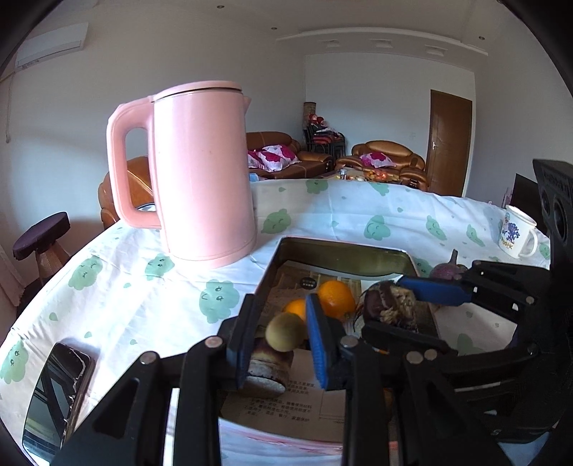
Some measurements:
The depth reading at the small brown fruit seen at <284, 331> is 10.9 cm.
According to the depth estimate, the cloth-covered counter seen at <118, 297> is 20.9 cm from the camera.
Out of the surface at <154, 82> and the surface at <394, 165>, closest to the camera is the surface at <154, 82>.
